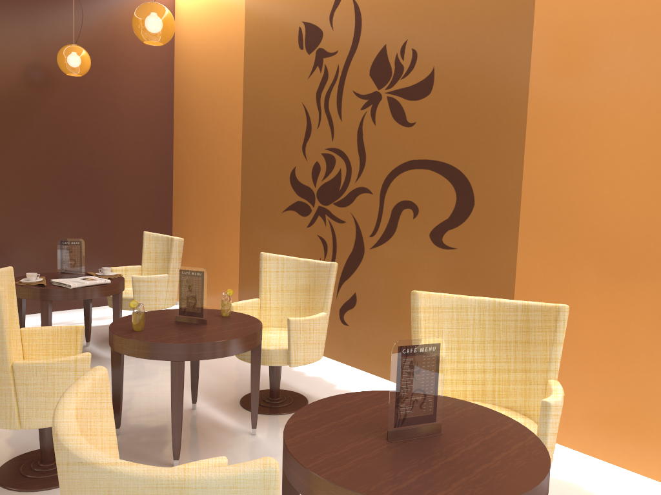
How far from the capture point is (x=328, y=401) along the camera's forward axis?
222 centimetres

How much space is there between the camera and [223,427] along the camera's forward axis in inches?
141

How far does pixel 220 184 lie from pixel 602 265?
13.2ft

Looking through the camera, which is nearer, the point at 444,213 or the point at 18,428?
the point at 18,428

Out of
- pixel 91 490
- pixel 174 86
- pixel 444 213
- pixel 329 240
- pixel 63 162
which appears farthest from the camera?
pixel 174 86

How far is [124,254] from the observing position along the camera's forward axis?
655 cm

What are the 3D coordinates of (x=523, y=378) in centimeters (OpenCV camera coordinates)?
(93, 63, 276)

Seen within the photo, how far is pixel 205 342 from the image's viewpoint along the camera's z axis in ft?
9.81

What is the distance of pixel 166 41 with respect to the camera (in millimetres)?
4124

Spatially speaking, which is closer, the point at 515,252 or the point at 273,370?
the point at 515,252

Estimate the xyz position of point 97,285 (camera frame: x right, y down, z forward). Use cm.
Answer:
(-185, 30, 453)

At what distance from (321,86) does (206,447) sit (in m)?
2.95

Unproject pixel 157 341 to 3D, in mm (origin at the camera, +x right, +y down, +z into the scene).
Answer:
(-901, 488, 2975)

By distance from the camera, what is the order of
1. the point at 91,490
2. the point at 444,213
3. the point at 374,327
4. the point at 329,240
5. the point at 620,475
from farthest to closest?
the point at 329,240 → the point at 374,327 → the point at 444,213 → the point at 620,475 → the point at 91,490

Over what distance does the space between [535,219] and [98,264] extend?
15.9ft

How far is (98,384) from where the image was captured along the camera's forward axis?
1429 mm

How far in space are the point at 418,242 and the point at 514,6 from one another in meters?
1.60

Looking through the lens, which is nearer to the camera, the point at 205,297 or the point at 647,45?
the point at 647,45

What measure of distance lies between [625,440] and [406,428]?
5.67 feet

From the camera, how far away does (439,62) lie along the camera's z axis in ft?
12.5

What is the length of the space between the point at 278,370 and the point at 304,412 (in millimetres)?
1897

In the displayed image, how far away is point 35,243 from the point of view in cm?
589

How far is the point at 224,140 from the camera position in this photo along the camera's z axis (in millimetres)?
5919
